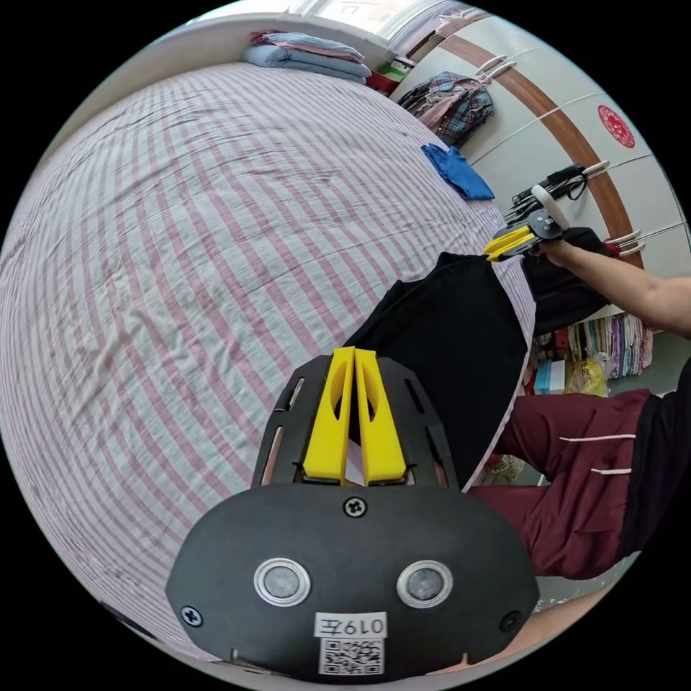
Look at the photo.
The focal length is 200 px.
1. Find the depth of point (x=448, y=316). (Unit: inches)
11.6 inches
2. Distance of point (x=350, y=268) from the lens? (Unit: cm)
24.0 centimetres
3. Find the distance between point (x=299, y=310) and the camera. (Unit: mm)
209 millimetres
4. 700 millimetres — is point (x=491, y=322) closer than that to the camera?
Yes
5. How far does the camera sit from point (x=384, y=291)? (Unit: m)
0.256 metres
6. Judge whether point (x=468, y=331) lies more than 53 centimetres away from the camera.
No
